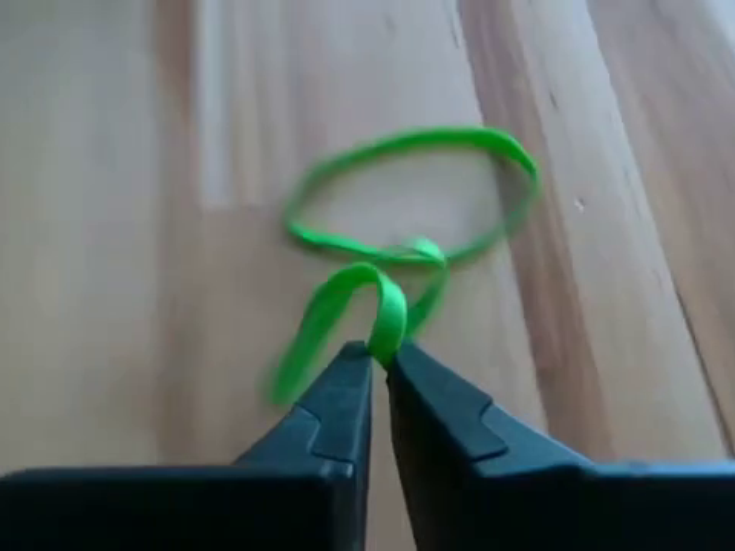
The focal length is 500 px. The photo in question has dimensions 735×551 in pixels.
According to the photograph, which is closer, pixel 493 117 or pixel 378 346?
pixel 378 346

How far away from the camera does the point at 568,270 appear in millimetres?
139

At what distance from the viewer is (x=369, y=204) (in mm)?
141

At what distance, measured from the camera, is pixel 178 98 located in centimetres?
14.8

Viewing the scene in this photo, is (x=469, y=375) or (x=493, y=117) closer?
(x=469, y=375)

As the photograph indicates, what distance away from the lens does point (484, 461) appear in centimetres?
5.9

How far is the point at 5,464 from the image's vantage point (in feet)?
0.377

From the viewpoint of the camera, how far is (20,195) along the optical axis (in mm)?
136

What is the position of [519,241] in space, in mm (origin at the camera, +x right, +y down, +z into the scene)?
(42, -10, 140)

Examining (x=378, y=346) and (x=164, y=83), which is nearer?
(x=378, y=346)

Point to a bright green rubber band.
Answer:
(412, 201)

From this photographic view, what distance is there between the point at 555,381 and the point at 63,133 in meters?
0.155

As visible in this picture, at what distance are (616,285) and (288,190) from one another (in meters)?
0.094

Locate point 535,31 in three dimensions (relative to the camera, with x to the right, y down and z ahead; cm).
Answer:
(5.4, -7.9, 16.3)

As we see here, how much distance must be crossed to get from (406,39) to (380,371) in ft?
0.347

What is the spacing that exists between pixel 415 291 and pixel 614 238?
0.193ft

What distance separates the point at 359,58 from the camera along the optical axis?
15.6cm

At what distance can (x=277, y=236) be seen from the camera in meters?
0.137
